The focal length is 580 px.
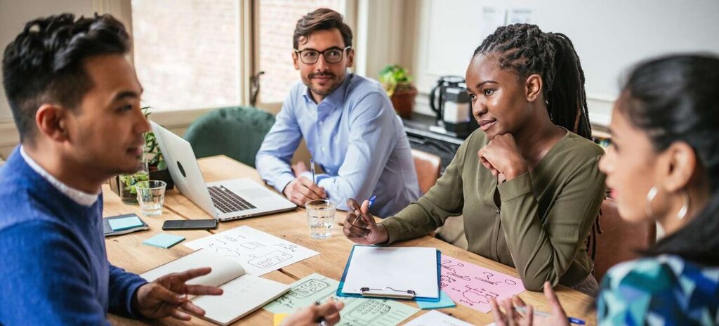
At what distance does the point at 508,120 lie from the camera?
152 cm

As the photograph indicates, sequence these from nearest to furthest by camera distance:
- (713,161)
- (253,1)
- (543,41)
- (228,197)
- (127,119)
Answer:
(713,161), (127,119), (543,41), (228,197), (253,1)

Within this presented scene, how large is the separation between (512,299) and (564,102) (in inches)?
26.1

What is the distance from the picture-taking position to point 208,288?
4.01 feet

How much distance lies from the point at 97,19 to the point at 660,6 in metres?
2.64

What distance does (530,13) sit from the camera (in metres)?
3.30

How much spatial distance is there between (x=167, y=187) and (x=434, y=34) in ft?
7.59

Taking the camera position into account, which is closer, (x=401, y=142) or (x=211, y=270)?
(x=211, y=270)

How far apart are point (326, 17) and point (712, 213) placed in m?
1.79

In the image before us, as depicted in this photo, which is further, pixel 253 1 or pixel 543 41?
pixel 253 1

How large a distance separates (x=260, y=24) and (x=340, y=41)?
4.23 feet

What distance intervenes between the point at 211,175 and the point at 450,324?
1.38 metres

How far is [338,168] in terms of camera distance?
2.46 metres

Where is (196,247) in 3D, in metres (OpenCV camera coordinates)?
(-0.44, 0.23, 1.58)

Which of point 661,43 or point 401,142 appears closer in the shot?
point 401,142

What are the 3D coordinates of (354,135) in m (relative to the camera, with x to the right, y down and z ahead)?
(-0.02, -0.11, 2.22)

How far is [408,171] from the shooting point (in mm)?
2396

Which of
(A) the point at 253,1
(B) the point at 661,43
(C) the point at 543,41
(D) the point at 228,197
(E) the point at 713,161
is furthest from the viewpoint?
(A) the point at 253,1

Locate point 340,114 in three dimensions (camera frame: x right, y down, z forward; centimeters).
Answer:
(-8, -20, 239)

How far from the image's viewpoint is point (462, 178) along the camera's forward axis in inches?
68.4

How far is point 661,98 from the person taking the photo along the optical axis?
31.4 inches

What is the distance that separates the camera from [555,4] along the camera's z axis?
320cm

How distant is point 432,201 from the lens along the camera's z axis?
1.77 metres
